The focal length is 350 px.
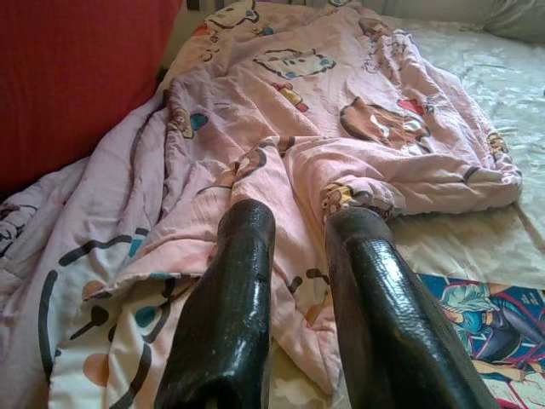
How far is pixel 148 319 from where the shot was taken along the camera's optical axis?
327 millimetres

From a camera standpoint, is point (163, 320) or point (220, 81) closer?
point (163, 320)

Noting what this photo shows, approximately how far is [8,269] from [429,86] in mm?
828

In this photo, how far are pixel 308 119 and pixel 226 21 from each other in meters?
0.539

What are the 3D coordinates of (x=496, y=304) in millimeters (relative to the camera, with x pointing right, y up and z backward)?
(270, -122, -414)

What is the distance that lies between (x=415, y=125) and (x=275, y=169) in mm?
382

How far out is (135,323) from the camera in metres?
0.317

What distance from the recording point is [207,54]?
84.8 centimetres

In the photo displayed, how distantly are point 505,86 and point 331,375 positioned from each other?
967 millimetres

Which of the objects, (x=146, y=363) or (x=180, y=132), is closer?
(x=146, y=363)

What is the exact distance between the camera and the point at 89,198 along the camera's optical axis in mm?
396

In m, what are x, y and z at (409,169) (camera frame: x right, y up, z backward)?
(0.193, 0.051, -0.492)

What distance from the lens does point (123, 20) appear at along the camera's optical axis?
0.444 meters

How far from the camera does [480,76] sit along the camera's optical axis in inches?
38.23

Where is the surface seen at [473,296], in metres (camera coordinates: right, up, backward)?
(0.245, -0.113, -0.419)

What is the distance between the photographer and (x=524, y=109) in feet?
2.767

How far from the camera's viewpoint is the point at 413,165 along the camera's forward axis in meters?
0.493

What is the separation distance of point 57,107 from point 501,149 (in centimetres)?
73.3

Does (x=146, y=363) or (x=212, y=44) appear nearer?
(x=146, y=363)

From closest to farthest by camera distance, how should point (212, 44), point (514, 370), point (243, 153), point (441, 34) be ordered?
1. point (514, 370)
2. point (243, 153)
3. point (212, 44)
4. point (441, 34)

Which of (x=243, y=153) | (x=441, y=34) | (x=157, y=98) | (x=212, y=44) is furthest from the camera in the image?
(x=441, y=34)

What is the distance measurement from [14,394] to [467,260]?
1.705 ft

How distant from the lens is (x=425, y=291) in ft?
0.212
